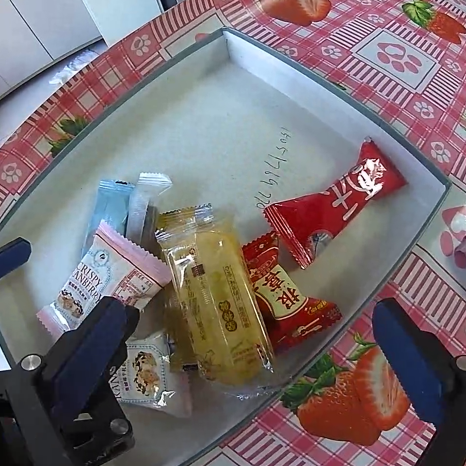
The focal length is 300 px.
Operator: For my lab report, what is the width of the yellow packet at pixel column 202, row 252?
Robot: 3.8 centimetres
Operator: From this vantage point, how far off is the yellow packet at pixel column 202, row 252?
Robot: 15.8 centimetres
